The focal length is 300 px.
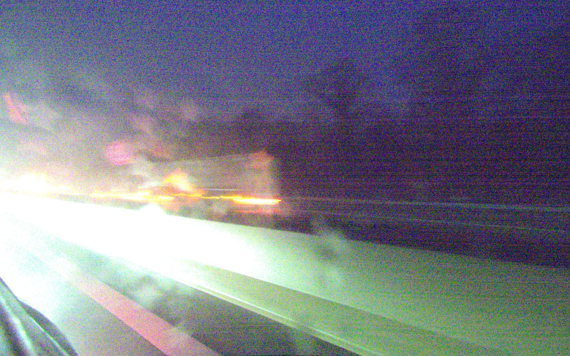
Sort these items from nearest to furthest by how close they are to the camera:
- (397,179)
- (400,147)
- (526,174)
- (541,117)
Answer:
1. (541,117)
2. (526,174)
3. (397,179)
4. (400,147)

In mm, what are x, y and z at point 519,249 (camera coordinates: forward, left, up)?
(2874, -2324, -685)

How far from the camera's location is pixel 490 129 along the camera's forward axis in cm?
2998

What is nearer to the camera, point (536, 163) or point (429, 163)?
point (536, 163)

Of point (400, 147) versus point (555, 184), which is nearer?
point (555, 184)

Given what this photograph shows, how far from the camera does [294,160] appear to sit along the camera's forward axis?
22.3 metres

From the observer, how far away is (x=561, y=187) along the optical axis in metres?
25.9

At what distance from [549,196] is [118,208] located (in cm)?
3257

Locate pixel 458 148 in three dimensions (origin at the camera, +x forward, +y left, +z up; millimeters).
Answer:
(28592, -17145, 2706)

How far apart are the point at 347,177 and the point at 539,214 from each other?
21453 mm

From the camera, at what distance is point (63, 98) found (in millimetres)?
1089

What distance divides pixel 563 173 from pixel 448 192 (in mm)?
9153

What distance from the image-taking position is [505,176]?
2938cm

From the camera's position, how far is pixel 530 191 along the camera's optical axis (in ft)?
88.0

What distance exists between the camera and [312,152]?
1620 inches

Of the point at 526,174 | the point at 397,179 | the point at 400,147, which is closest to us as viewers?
the point at 526,174

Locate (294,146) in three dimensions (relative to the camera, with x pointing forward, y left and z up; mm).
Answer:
(43222, -1954, 4271)

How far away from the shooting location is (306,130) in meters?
48.1

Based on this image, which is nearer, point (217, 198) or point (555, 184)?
point (217, 198)

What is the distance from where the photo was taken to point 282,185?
22368mm

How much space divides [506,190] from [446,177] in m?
5.34

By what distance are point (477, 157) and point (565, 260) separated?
3158 cm

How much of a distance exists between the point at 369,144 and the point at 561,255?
5053cm
